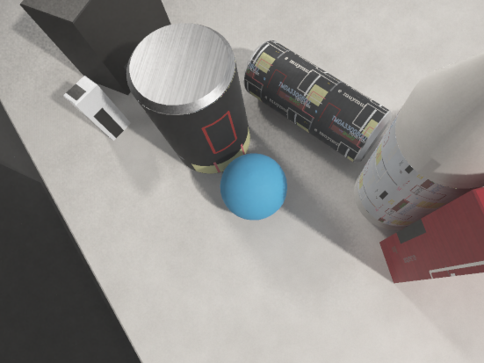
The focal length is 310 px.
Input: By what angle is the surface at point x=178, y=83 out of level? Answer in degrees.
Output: 0
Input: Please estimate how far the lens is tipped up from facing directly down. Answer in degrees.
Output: 22
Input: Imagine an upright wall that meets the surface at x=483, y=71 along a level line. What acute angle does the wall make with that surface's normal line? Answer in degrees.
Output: 62
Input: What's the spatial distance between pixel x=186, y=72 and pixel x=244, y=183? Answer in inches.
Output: 3.4
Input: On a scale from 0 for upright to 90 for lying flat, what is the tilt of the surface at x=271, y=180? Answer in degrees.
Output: 54
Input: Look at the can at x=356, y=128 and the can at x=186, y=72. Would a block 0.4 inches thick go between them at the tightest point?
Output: yes
